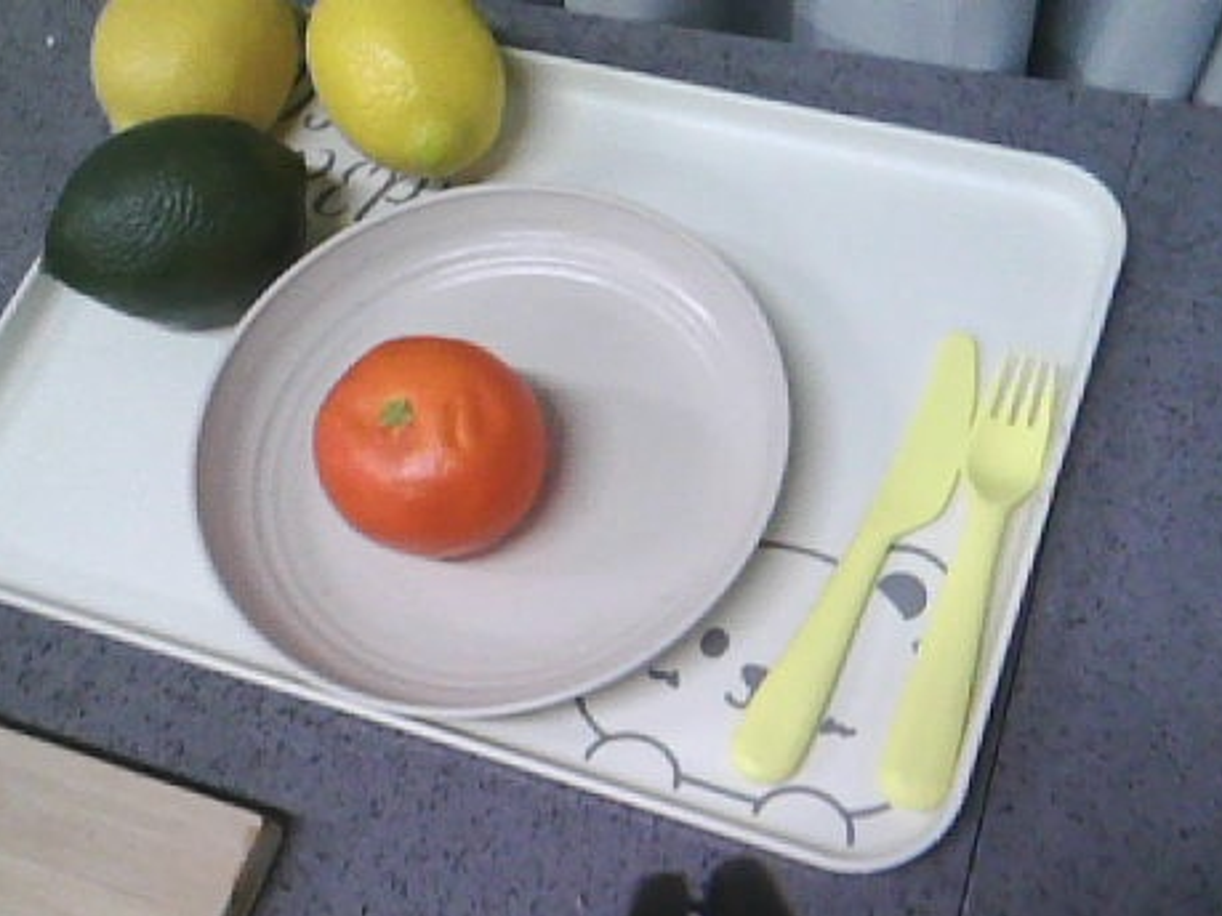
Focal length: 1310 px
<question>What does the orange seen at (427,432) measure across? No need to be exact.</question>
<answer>roughly 7 cm</answer>
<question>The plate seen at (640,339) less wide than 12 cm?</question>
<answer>No</answer>
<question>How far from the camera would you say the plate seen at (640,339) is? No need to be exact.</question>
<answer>Somewhere near 47 cm.</answer>
